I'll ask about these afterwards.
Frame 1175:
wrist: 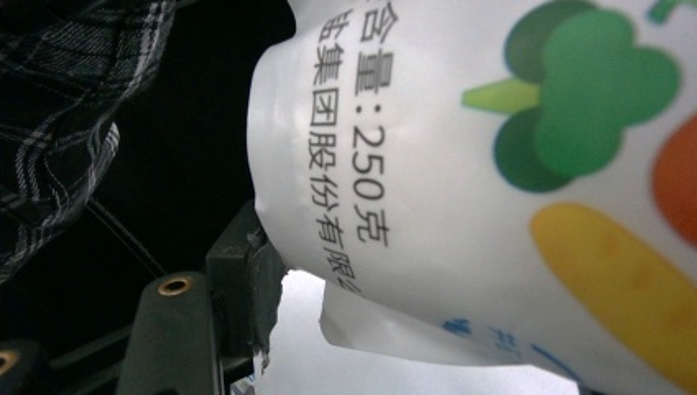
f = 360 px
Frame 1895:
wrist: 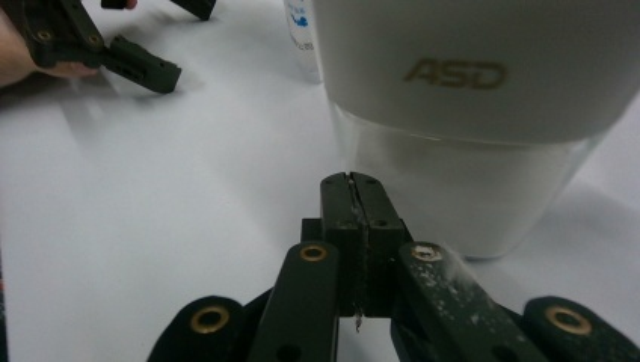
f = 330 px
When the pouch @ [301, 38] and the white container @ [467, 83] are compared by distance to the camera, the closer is the white container.
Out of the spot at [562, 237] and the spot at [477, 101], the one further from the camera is the spot at [562, 237].
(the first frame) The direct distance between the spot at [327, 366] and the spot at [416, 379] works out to 6.0 centimeters.
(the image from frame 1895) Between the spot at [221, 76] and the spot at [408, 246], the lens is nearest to the spot at [408, 246].
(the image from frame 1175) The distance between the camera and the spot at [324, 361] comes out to 23.3 centimeters.
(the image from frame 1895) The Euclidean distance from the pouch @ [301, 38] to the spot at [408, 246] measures 15.3 centimeters.
